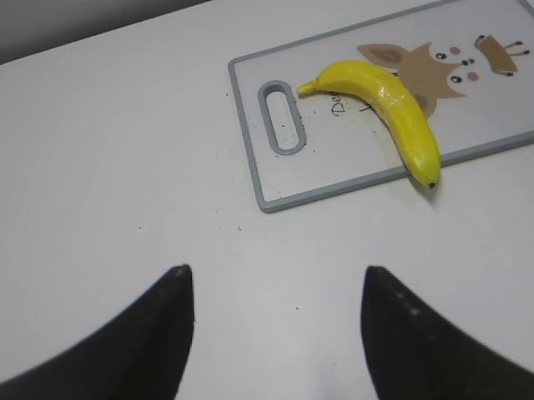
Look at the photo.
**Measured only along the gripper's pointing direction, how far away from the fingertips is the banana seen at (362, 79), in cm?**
34.9 centimeters

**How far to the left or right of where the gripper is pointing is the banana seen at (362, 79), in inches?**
Right 3.7 inches

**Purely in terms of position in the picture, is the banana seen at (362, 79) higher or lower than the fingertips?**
Higher

